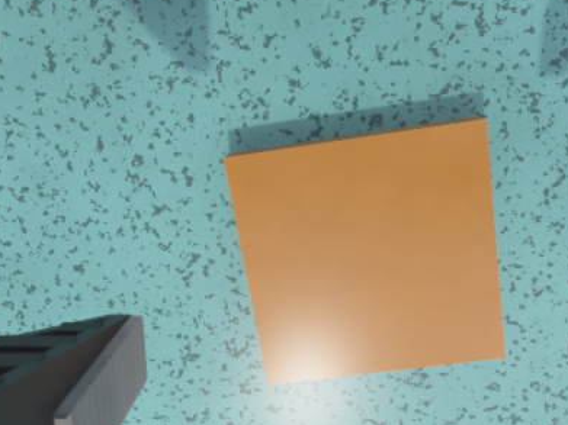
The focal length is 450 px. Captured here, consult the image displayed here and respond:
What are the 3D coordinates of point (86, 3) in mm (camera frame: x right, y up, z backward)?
(-59, 62, -131)

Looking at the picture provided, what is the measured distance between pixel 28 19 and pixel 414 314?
148 millimetres

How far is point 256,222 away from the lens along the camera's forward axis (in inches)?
5.48

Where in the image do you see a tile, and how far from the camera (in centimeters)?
[371, 250], 13.9 centimeters

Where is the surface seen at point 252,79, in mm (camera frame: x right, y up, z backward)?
(-10, 41, -133)

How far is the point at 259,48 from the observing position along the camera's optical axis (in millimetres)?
130

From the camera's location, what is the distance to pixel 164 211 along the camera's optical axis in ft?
0.489

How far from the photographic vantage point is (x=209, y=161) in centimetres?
14.3

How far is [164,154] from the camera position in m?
0.143

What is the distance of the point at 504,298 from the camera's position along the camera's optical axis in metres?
0.148

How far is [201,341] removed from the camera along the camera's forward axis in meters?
0.163

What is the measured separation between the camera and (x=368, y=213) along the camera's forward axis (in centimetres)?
13.5
